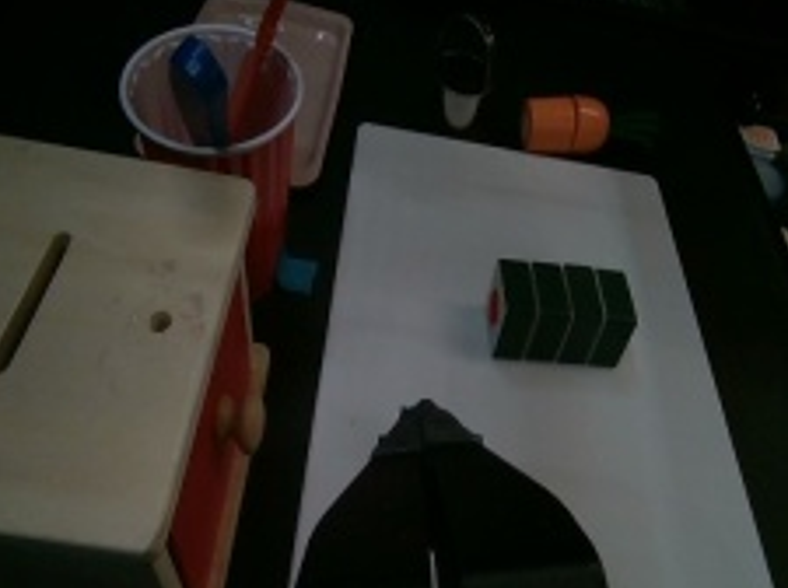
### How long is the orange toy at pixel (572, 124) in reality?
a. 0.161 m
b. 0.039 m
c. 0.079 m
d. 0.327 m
c

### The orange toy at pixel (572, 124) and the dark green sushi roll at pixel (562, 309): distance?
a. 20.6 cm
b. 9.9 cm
a

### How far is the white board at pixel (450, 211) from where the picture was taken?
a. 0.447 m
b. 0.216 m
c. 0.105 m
a

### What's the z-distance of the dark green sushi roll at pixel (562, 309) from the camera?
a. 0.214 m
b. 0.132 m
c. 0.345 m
c

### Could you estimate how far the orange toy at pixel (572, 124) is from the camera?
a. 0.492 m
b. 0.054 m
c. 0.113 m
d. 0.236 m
a

